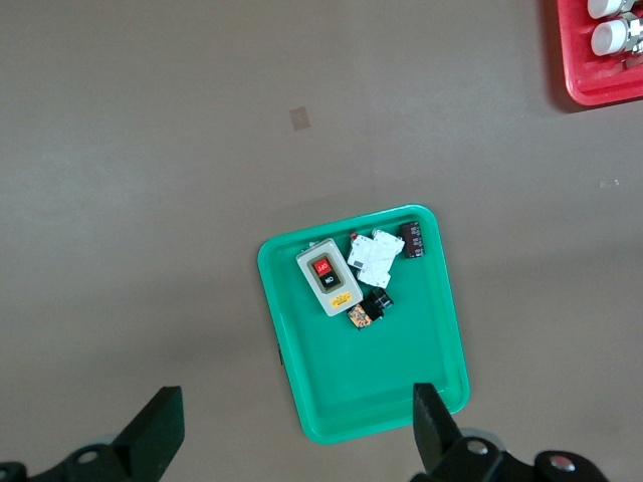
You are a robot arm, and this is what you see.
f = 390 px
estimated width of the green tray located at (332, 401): 26.2 cm
